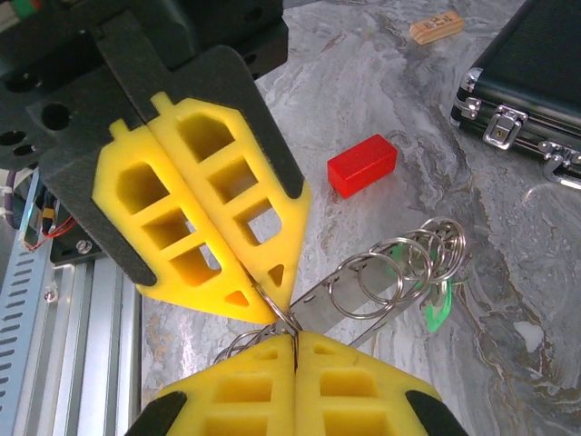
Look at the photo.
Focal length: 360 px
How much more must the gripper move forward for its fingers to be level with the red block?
0.241 m.

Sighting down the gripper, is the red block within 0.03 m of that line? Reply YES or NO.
NO.

